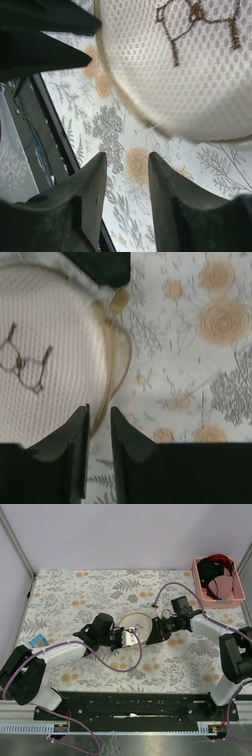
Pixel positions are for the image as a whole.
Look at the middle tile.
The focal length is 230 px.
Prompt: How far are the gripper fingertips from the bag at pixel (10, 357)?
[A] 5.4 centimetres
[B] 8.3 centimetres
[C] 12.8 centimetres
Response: B

